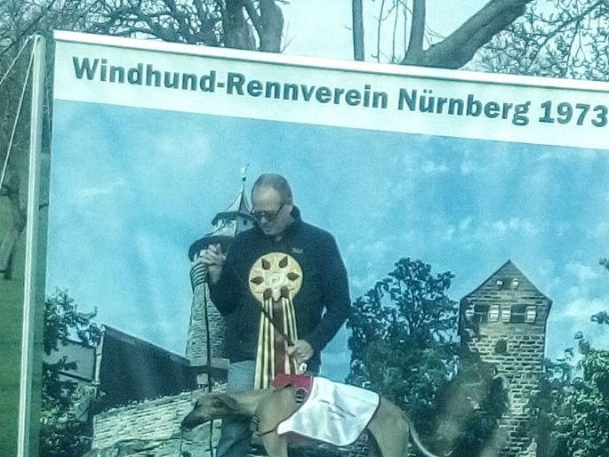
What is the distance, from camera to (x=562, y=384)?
7836 millimetres

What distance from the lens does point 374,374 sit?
7.95m

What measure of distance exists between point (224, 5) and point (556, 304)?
4.72m

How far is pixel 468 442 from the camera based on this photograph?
7894 mm

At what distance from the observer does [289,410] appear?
7.54m

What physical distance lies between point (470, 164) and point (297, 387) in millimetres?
1612

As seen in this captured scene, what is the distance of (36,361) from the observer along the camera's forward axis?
8200mm

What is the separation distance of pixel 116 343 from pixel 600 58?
7468mm

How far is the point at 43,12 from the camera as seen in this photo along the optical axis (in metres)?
11.1

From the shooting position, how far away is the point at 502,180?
308 inches

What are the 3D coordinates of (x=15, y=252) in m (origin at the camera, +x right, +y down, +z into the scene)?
(-6.31, 0.52, 29.98)

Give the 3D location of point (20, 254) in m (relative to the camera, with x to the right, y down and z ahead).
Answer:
(-6.47, 0.60, 31.23)

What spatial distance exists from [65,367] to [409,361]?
205 cm

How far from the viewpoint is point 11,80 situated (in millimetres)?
17250

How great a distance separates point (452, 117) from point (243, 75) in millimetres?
1215

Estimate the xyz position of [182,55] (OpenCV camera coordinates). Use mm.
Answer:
(-692, -983, 7813)

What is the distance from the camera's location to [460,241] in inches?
310

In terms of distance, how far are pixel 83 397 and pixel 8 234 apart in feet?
66.9
